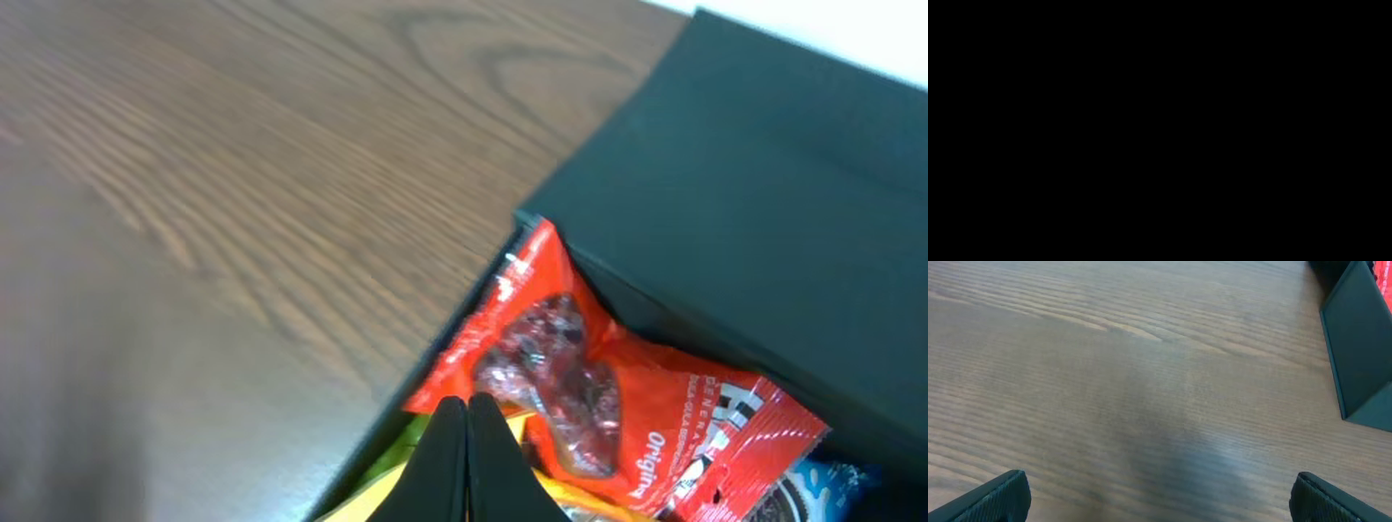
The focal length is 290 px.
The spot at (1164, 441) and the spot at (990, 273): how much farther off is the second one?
The depth gap between the spot at (1164, 441) and the farther spot at (990, 273) is 11.3 cm.
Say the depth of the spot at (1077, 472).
The z-distance from the camera to the spot at (1077, 472) is 21.4 cm.
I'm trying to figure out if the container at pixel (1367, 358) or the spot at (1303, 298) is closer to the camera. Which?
Of the container at pixel (1367, 358) and the spot at (1303, 298), nearest the camera position is the container at pixel (1367, 358).
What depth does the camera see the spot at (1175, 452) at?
Seen from the camera, the spot at (1175, 452) lies at a depth of 23.3 cm.
